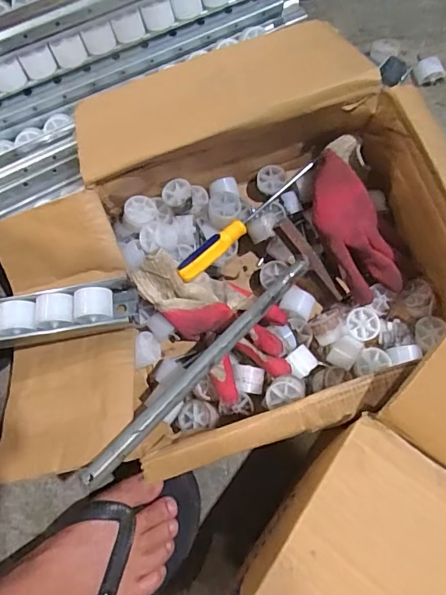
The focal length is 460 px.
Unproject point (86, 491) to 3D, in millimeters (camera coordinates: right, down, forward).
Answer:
(-141, 198, 505)

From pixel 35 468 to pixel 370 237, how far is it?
0.377 metres

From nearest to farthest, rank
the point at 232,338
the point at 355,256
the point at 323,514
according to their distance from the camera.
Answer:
the point at 323,514 → the point at 232,338 → the point at 355,256

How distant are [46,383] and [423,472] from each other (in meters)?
0.332

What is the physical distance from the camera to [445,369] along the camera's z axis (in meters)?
0.342

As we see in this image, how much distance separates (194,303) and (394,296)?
0.702 feet

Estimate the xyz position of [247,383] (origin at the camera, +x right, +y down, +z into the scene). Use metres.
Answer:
(0.024, 0.084, 0.473)

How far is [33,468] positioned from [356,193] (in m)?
0.397

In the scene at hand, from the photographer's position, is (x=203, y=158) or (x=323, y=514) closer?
(x=323, y=514)

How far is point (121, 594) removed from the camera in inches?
17.32

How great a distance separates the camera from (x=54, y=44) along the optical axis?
48.9 centimetres

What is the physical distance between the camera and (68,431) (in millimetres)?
416

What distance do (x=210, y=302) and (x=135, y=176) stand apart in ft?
0.506

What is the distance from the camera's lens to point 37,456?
0.414 metres

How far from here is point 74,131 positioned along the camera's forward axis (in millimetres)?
514

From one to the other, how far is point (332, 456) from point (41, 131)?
0.458 meters

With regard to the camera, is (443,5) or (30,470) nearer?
(30,470)

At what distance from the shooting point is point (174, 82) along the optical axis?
0.507m

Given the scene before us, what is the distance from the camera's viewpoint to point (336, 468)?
361mm

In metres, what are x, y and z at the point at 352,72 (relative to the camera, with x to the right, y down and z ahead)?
(0.129, -0.224, 0.437)

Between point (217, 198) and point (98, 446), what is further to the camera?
point (217, 198)

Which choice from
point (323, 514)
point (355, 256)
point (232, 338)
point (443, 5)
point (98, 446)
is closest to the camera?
point (323, 514)

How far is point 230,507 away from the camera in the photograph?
492mm
